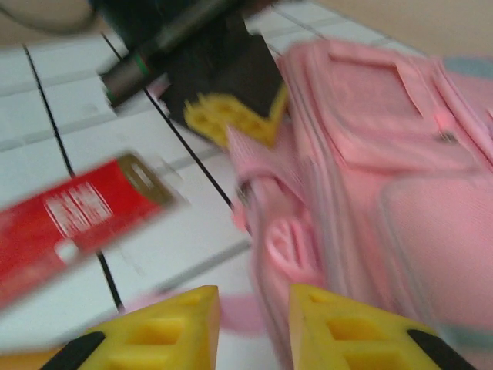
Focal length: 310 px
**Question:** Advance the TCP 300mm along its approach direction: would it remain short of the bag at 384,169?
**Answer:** No.

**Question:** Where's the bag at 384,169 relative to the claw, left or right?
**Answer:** Right.

